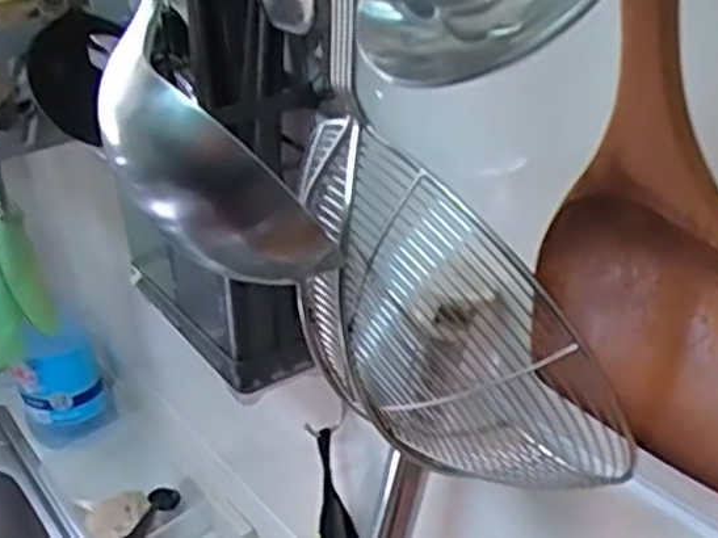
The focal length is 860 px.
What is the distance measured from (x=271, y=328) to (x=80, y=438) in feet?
2.10

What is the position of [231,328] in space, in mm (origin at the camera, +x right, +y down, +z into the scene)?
(-73, 34, 490)

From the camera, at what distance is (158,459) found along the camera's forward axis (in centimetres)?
107.2

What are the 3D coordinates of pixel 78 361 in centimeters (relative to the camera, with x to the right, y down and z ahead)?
(-34.3, 11.3, 105.0)

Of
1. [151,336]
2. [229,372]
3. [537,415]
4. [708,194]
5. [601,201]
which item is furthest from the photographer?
[151,336]

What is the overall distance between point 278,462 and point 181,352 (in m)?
0.20

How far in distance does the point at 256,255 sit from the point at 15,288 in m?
0.54

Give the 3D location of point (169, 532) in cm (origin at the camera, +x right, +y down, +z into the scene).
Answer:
(-19.4, 27.0, 88.0)

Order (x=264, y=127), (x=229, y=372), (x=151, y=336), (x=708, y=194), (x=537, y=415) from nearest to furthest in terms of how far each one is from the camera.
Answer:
(x=708, y=194) < (x=537, y=415) < (x=264, y=127) < (x=229, y=372) < (x=151, y=336)

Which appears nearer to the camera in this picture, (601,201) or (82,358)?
(601,201)

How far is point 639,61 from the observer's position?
208 mm

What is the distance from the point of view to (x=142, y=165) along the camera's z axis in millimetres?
267

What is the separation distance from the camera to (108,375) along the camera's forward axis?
1.06 metres

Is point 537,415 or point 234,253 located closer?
point 234,253

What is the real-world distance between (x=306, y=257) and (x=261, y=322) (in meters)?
0.24

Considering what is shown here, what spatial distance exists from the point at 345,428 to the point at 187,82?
0.867 feet

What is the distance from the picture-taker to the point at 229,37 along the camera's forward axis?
498mm

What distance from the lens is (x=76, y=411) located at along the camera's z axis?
1.02m

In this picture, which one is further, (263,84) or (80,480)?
(80,480)

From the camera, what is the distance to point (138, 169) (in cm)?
26.9

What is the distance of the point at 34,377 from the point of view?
99.9cm

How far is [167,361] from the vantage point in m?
1.01

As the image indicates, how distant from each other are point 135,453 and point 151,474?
35mm
